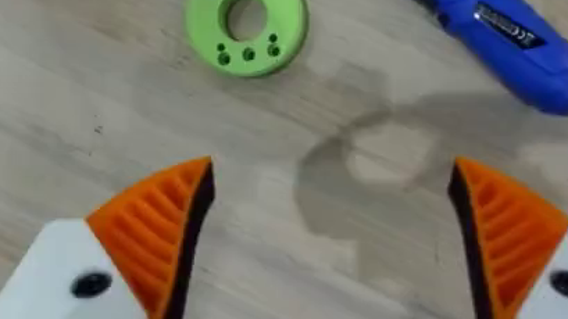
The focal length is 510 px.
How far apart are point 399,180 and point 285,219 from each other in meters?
0.10

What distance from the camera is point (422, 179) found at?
39.0cm

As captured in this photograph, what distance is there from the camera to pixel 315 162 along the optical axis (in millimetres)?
403

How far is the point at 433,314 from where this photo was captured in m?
0.40

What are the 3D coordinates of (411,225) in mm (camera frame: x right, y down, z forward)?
(101, 52, 396)

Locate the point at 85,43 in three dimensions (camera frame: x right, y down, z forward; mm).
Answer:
(-162, -95, 425)

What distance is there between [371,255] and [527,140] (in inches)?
5.87

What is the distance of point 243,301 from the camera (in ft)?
1.40

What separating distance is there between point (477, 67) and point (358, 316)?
0.22 m

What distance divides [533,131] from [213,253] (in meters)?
0.27

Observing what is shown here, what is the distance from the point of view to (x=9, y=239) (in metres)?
0.46

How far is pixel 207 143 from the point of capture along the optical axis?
417mm

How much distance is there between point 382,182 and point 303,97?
0.09m

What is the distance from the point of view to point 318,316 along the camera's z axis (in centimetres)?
41.8

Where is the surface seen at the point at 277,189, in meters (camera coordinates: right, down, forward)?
(-0.005, 0.024, 0.411)

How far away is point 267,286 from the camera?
42.2cm

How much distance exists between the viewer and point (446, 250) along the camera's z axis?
0.39m

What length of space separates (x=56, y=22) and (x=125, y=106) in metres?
0.09
